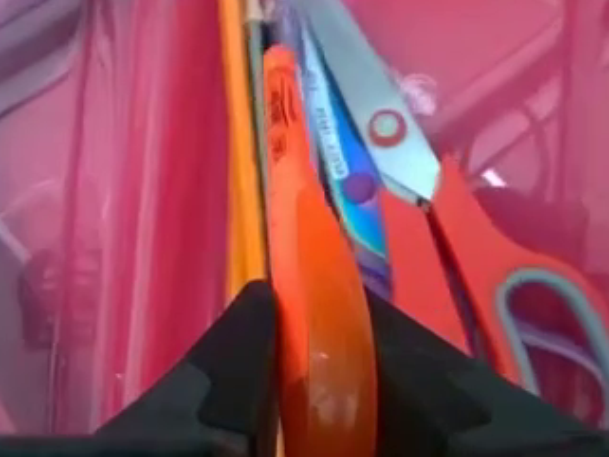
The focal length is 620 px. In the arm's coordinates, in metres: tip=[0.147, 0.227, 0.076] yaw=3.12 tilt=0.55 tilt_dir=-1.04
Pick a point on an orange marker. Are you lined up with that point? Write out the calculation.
Orange marker: at (319, 313)
Spot straight below the gripper: (309, 311)
Gap right in the picture: about 0.006 m
Gap up in the picture: about 0.001 m
Picture right, in the arm's axes = (cos(yaw), sin(yaw)) = (cos(3.12), sin(3.12)) = (-1.000, 0.022)
Picture up, in the arm's axes = (-sin(yaw), cos(yaw)) = (-0.022, -1.000)
Move = gap right * picture right + gap up * picture up = 0.006 * (-1.000, 0.022) + 0.001 * (-0.022, -1.000) = (-0.006, -0.001) m
Target = tip + move = (0.147, 0.227) + (-0.006, -0.001) = (0.141, 0.226) m
Length of the move = sqrt((-0.006)^2 + (-0.001)^2) = 0.006 m
Lined up (within 0.02 m)? 0.006 < 0.02, so yes
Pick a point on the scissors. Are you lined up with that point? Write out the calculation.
Scissors: at (475, 245)
Spot straight below the gripper: (309, 311)
Gap right in the picture: about 0.031 m
Gap up in the picture: about 0.015 m
Picture right, in the arm's axes = (cos(yaw), sin(yaw)) = (cos(3.12), sin(3.12)) = (-1.000, 0.022)
Picture up, in the arm's axes = (-sin(yaw), cos(yaw)) = (-0.022, -1.000)
Move = gap right * picture right + gap up * picture up = 0.031 * (-1.000, 0.022) + 0.015 * (-0.022, -1.000) = (-0.031, -0.014) m
Target = tip + move = (0.147, 0.227) + (-0.031, -0.014) = (0.116, 0.213) m
Length of the move = sqrt((-0.031)^2 + (-0.014)^2) = 0.034 m
Lined up (within 0.02 m)? 0.034 >= 0.02, so no
